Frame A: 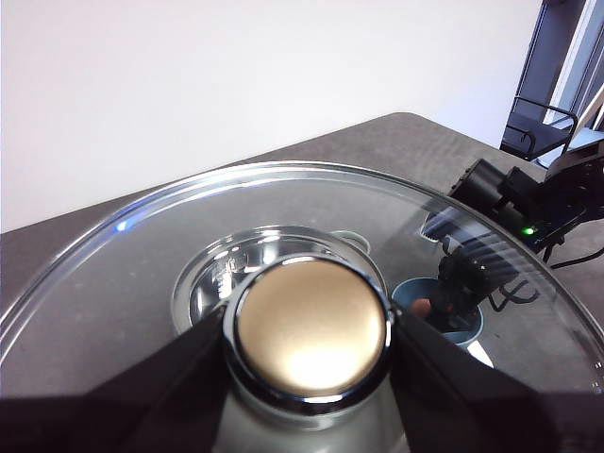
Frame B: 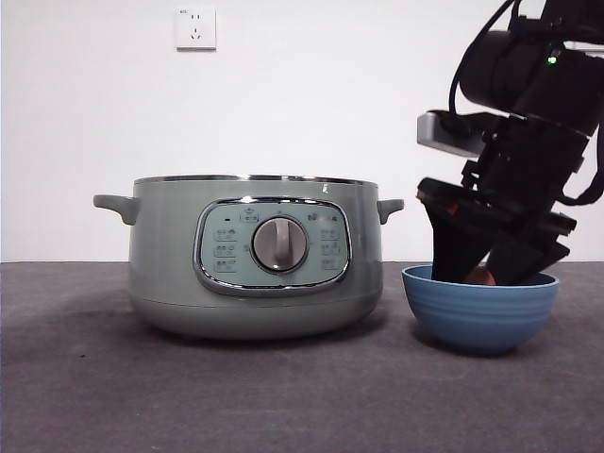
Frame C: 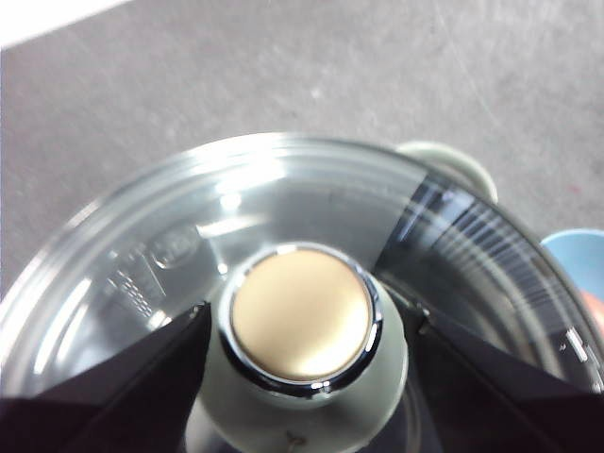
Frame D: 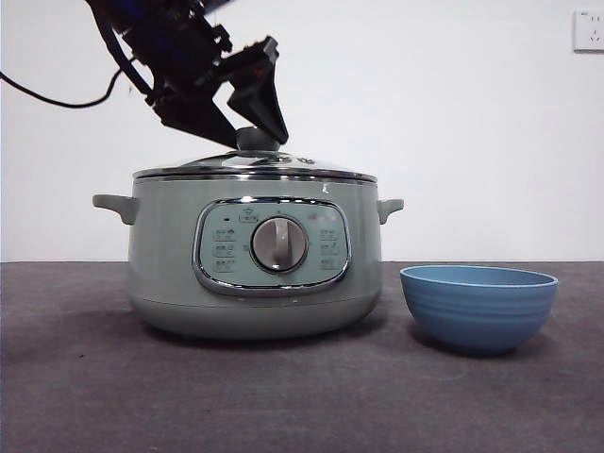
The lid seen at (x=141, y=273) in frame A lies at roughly 19.4 centimeters from the camera.
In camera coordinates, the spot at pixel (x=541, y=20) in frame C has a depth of 54.5 centimeters.
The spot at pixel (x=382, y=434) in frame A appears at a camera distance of 12.0 centimeters.
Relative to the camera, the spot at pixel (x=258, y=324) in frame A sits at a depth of 10.2 centimeters.
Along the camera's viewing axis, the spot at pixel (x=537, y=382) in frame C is 8.2 centimeters out.
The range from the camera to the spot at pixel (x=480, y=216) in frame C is 21.1 centimeters.
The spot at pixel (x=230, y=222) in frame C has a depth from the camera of 22.5 centimeters.
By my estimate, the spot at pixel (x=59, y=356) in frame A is 16.8 centimeters from the camera.
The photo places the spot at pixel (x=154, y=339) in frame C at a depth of 10.2 centimeters.
